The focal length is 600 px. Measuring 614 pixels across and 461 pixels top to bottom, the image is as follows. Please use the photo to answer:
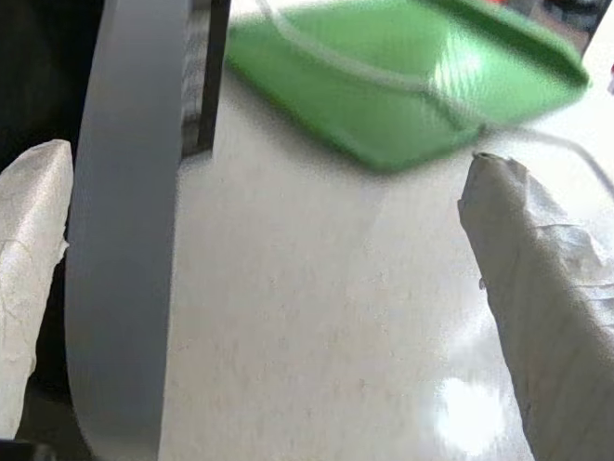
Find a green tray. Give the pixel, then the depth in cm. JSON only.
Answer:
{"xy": [389, 124], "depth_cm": 61.4}

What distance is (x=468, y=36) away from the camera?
780mm

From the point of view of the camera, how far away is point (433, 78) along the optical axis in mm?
690

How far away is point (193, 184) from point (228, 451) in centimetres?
23.0

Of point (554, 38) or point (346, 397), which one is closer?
point (346, 397)

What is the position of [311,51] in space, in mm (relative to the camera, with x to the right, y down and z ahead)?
(3, -207, 690)

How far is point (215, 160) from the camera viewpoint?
52.3 cm

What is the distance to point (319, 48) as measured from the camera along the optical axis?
0.696m

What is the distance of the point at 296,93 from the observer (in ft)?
2.054

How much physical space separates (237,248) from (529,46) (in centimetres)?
50.7

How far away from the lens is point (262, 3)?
0.736m

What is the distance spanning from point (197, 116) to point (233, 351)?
0.175m

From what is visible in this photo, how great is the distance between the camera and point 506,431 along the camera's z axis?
399 mm

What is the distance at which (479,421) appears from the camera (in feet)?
1.312

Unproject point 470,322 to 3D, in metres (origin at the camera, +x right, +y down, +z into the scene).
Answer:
(0.115, 0.066, 0.458)

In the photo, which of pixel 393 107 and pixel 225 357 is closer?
pixel 225 357

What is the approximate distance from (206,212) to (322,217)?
98 millimetres
